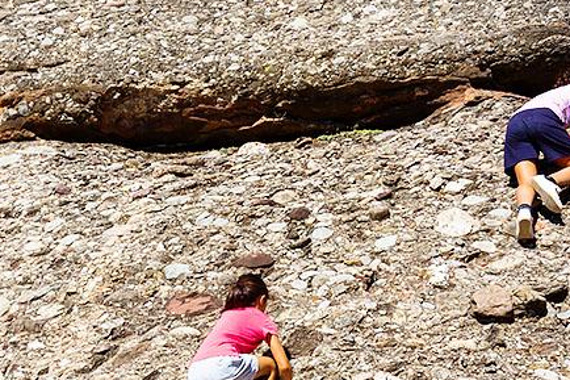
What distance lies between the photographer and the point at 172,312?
19.8 feet

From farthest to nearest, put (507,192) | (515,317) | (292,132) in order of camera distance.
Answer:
(292,132), (507,192), (515,317)

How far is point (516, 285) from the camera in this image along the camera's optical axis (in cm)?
591

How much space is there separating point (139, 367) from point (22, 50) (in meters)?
3.60

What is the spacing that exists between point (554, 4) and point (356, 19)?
1515mm

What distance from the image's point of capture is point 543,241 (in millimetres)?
6265

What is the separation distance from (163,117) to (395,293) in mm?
2822

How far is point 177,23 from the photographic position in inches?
326

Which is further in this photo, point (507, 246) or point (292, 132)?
point (292, 132)

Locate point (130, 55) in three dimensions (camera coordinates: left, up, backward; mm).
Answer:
(1275, 1105, -7996)

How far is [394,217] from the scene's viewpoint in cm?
667

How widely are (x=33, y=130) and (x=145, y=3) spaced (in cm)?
153

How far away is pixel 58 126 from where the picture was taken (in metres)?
7.89

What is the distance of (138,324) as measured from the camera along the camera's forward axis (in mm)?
5966

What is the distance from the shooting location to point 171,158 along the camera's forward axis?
7833 mm

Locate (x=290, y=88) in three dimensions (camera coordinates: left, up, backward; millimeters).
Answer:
(-37, 798, -7817)

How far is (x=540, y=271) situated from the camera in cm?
603

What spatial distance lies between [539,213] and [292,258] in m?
1.60

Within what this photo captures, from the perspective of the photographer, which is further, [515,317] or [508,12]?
[508,12]

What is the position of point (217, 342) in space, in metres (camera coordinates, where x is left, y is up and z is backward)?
(0.36, -0.82, -5.17)

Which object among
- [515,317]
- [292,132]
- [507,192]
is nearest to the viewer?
[515,317]

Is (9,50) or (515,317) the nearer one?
(515,317)

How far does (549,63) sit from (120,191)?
340 centimetres
